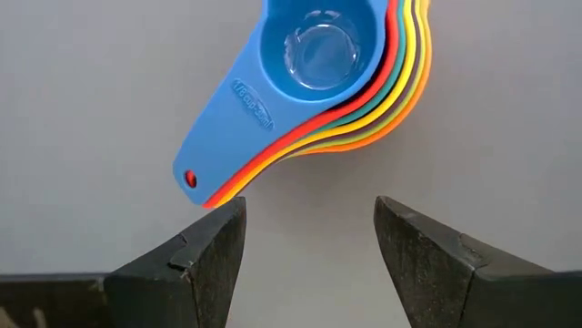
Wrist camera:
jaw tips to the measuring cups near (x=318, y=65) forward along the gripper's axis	5 cm
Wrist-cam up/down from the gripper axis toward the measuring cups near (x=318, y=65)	up
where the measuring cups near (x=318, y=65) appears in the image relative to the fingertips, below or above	above
